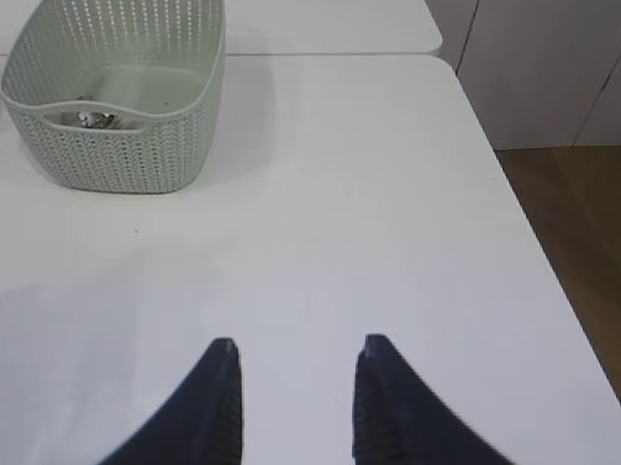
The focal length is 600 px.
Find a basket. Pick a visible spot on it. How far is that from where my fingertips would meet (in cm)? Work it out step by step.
Where the fingertips would meet: at (295, 353), depth ≈ 12.1 cm
Basket: at (119, 62), depth ≈ 60.4 cm
Forward = object depth - fingertip depth = 60.4 - 12.1 = 48.3 cm
Right of the fingertips ≈ -17.9 cm
Down from the fingertips ≈ -18.8 cm
Distance = √(forward² + right² + down²) = √(48.3² + (-17.9)² + (-18.8)²) = 54.8 cm
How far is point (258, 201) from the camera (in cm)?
50.1
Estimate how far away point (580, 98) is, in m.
1.553
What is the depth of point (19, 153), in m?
0.521
